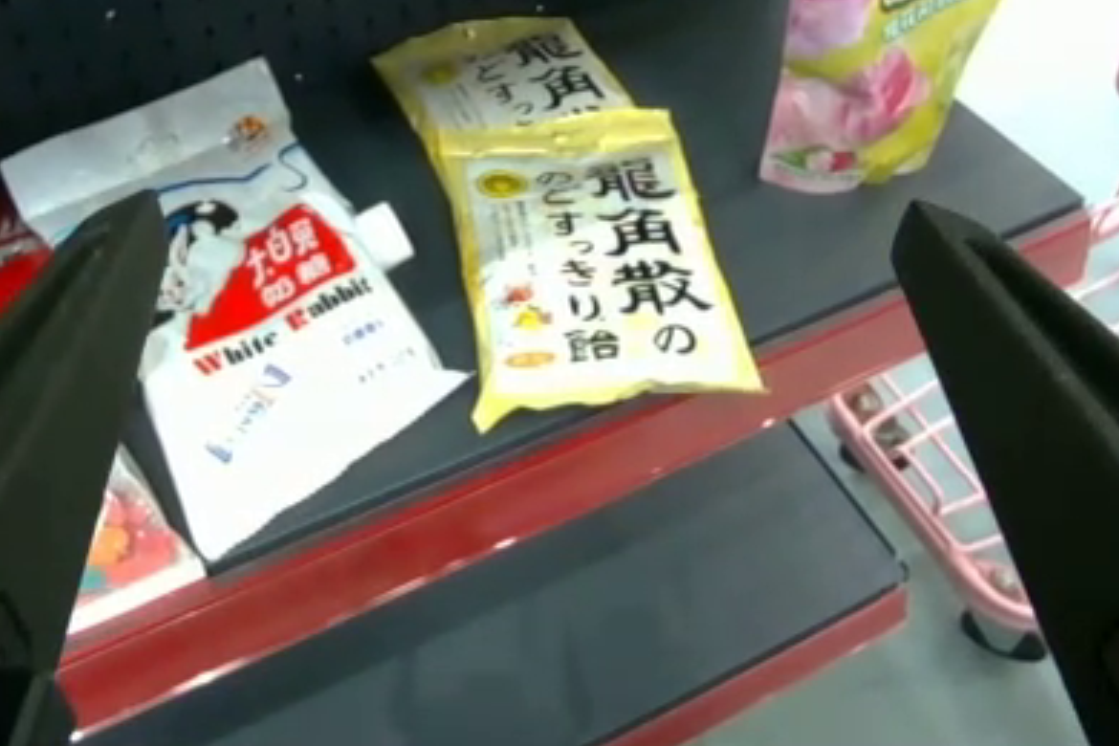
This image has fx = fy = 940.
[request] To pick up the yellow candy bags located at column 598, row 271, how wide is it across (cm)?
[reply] Roughly 11.9 cm.
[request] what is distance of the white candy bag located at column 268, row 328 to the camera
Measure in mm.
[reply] Roughly 413 mm.
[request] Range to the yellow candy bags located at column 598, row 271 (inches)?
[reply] Roughly 17.8 in.
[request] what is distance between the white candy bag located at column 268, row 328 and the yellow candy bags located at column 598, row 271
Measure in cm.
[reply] Roughly 15.7 cm.
